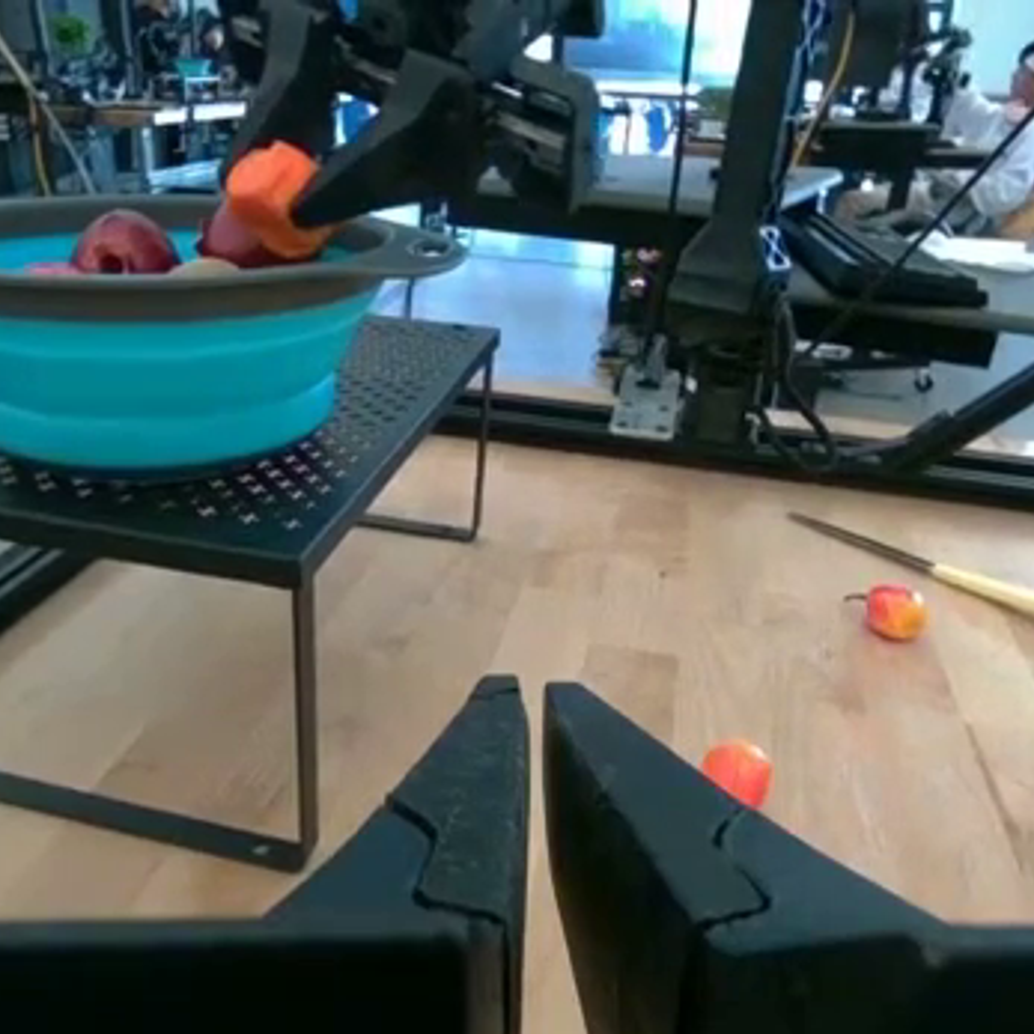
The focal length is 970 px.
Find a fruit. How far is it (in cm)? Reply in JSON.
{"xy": [120, 248], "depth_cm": 39.5}
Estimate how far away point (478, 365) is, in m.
0.525
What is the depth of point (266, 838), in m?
0.376
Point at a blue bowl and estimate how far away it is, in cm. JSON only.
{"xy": [126, 373], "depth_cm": 30.6}
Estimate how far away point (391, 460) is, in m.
0.390
